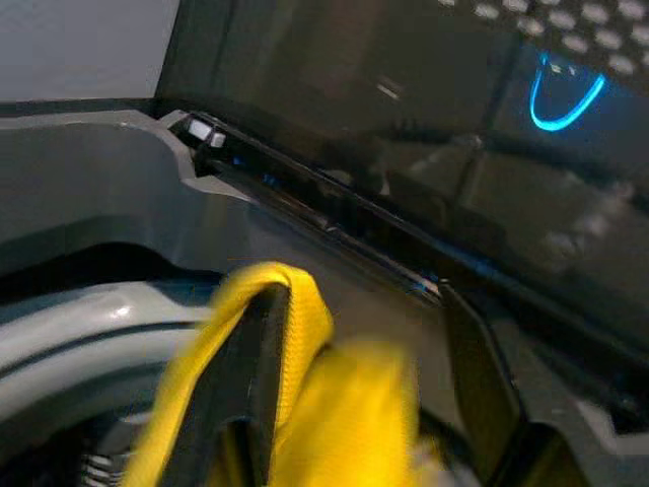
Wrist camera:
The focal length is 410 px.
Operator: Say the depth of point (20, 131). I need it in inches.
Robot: 8.7
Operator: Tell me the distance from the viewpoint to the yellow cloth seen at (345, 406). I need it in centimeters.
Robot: 12.2
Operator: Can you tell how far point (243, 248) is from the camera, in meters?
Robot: 0.261
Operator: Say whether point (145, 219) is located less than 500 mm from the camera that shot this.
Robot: Yes.
